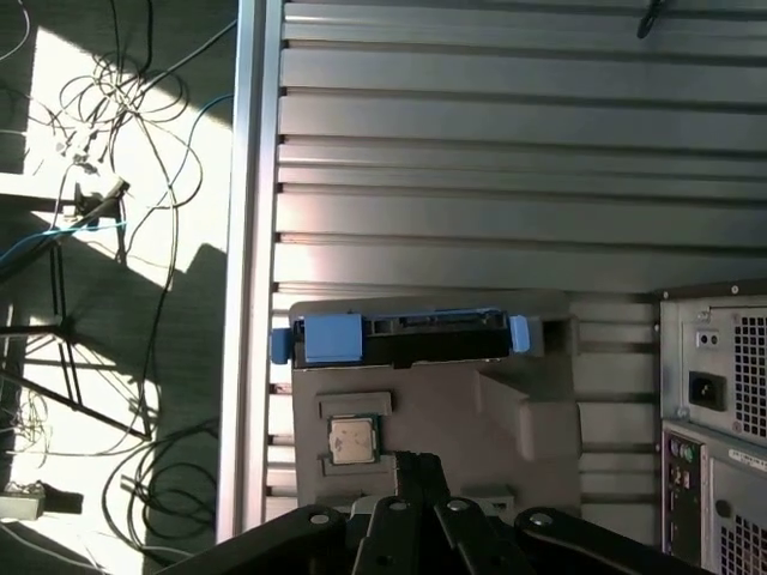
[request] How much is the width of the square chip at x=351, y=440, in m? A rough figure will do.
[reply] About 0.04 metres
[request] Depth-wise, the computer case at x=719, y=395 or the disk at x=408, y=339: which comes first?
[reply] The disk
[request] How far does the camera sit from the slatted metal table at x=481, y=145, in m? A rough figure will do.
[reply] About 0.38 metres
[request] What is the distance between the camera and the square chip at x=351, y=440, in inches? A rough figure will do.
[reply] About 14 inches
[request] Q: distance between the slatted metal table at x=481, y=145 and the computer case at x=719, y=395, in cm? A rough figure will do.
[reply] About 25 centimetres
